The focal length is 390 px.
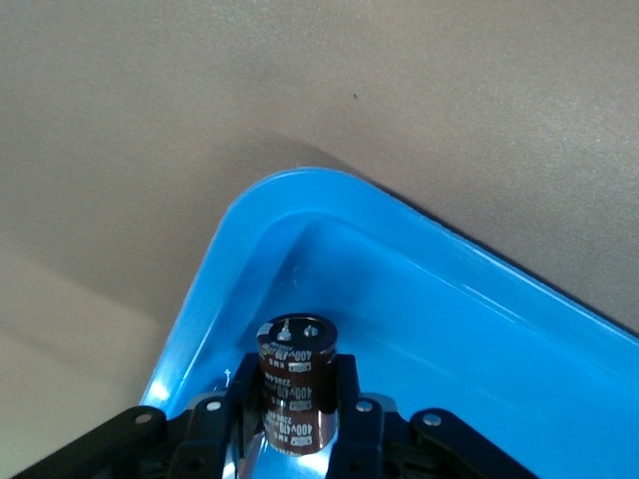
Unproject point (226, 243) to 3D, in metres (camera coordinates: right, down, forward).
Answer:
(-0.035, 0.000, 0.141)

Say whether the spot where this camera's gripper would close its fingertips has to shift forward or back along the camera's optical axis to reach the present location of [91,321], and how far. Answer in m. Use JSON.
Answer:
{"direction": "forward", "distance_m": 0.035}

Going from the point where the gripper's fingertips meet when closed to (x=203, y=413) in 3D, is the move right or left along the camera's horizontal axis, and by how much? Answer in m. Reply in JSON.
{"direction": "left", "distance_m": 0.025}

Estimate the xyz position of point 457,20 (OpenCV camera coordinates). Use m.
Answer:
(0.043, -0.072, 0.123)

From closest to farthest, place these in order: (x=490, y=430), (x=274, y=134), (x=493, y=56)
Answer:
(x=493, y=56) → (x=274, y=134) → (x=490, y=430)

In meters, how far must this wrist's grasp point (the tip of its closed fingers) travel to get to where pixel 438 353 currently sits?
0.062

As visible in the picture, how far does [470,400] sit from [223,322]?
115 mm

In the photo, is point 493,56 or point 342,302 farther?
point 342,302

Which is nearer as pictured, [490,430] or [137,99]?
[137,99]

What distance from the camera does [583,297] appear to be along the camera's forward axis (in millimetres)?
147

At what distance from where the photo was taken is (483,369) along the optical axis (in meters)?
0.165

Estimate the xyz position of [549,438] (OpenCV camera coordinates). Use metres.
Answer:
(0.101, 0.087, 0.170)

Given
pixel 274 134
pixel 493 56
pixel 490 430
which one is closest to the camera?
pixel 493 56

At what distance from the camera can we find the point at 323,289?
6.47 inches

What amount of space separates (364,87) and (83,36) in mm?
111

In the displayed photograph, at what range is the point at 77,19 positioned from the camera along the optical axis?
14.6 cm

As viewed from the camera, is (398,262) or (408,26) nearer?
(408,26)

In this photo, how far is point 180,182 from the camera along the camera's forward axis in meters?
0.162

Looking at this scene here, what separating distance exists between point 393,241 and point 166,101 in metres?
0.104

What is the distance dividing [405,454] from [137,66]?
0.163 metres

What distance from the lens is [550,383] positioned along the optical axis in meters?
0.161

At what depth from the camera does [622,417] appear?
0.160 m

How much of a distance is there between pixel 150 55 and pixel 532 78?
0.448 ft

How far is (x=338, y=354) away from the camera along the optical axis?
0.527ft

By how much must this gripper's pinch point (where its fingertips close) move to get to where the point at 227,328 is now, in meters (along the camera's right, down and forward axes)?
(-0.032, -0.025, 0.007)

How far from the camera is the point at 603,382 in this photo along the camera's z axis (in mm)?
156

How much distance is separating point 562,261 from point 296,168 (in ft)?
0.349
